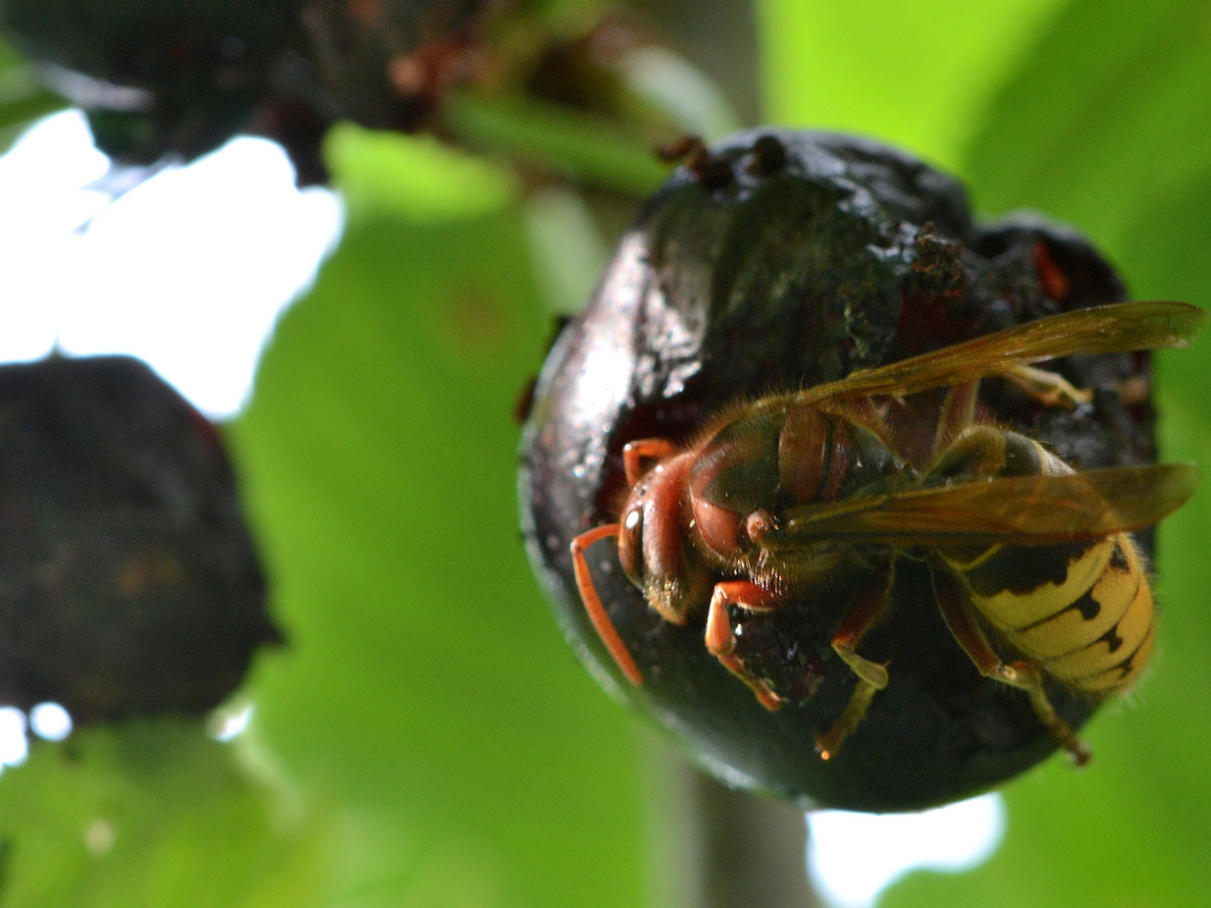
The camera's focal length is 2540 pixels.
> In this picture, how far from the camera is the dark ripe cherry located at x=802, y=320?
[A] 200 millimeters
[B] 94 millimeters
[C] 426 millimeters
[B] 94 millimeters
> depth of the surface at x=896, y=325
[A] 94 millimeters
[B] 890 millimeters
[C] 420 millimeters
[D] 199 millimeters
[A] 94 millimeters
> Find the distance between the surface at x=810, y=435 and the camera.
[A] 93 millimeters
[B] 61 millimeters
[A] 93 millimeters
> How far away from the viewer does the surface at x=1110, y=615 sit?
[A] 143 millimeters
[B] 92 millimeters
[B] 92 millimeters
> Measure the surface at x=1110, y=615 to the dark ripe cherry located at x=802, y=320, straight line.
16 millimeters
